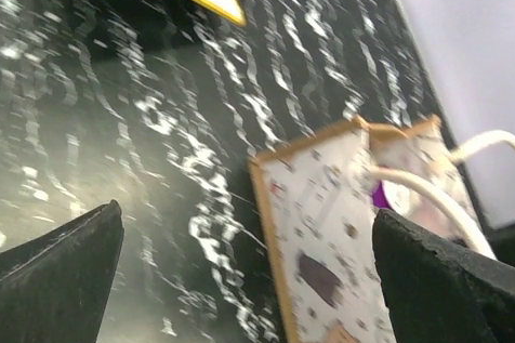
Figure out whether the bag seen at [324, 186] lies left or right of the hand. Right
